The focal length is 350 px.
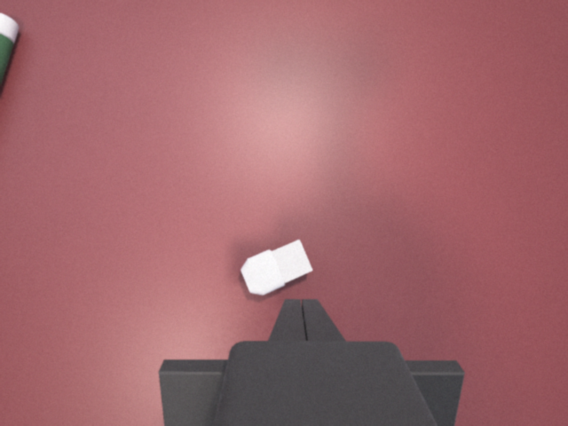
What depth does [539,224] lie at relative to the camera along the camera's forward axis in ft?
0.781

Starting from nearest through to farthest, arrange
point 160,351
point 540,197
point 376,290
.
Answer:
point 160,351 → point 376,290 → point 540,197

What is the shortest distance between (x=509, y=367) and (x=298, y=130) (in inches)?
8.03

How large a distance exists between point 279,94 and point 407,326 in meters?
0.169

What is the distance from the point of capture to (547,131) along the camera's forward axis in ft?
0.814

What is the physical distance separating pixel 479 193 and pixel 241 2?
0.673 ft

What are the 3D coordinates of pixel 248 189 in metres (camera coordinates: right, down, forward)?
(-0.022, -0.015, 0.216)

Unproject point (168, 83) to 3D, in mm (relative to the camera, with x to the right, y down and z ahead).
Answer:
(-73, -81, 217)

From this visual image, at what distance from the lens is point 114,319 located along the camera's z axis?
0.645 feet

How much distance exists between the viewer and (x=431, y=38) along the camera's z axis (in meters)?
0.246

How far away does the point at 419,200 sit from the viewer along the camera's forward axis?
0.752 ft

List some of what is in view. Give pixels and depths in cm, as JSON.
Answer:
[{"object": "plug", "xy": [275, 268], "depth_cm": 19.8}]

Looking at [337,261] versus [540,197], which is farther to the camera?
[540,197]

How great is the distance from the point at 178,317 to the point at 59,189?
0.333 ft

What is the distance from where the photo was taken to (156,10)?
223mm

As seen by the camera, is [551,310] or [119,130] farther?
[551,310]

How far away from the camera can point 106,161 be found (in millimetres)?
207

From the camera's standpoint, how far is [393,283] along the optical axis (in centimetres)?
22.0
